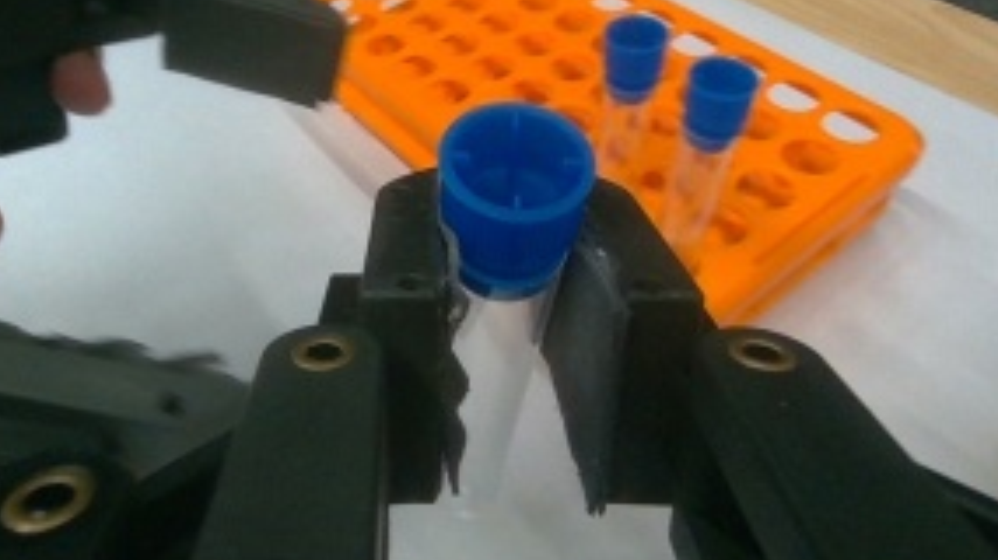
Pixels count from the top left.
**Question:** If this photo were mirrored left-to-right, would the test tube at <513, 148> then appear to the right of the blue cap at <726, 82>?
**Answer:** yes

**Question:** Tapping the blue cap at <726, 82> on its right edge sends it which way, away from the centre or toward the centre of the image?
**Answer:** toward the centre

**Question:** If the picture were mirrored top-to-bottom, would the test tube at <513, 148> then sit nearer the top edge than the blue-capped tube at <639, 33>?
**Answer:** yes

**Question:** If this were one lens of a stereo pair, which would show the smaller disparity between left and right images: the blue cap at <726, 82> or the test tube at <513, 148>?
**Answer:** the blue cap

